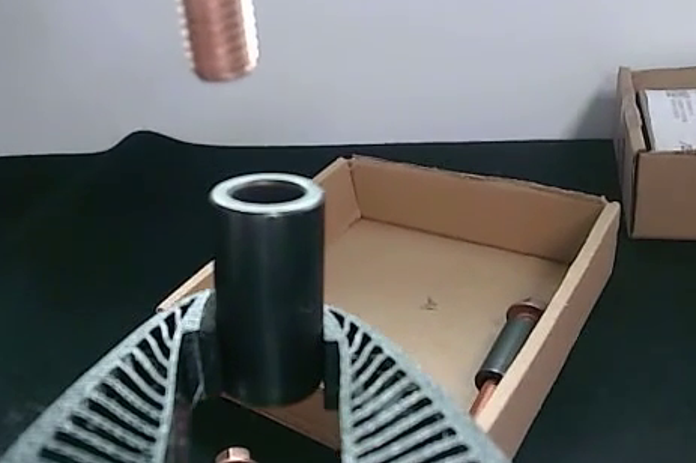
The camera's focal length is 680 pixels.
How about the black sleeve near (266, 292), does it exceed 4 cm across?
no

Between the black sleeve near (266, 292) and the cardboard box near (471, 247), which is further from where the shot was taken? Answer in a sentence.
As for the cardboard box near (471, 247) and the black sleeve near (266, 292), the farther away is the cardboard box.

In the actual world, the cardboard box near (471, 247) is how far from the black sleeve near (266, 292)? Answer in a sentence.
The estimated distance from the black sleeve near (266, 292) to the cardboard box near (471, 247) is 275 mm.

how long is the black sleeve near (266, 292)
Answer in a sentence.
Along its longest axis, the black sleeve near (266, 292) measures 42 mm.

